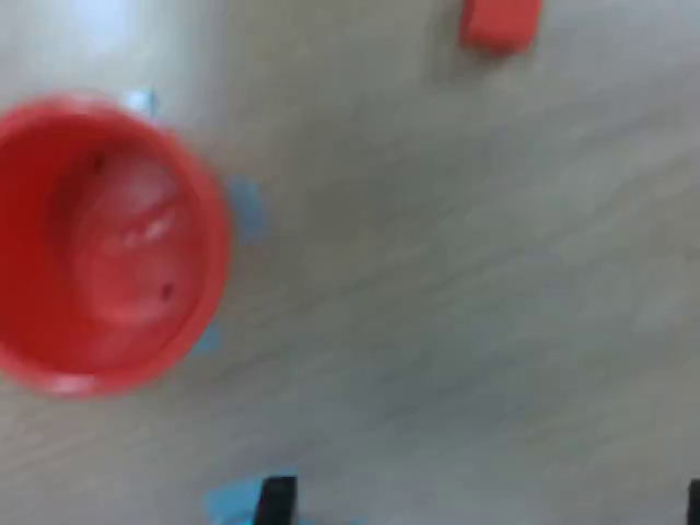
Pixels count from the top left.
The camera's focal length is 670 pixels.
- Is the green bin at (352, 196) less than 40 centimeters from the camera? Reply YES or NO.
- Not visible
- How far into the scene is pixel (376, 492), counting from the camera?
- Approx. 32.1 centimeters
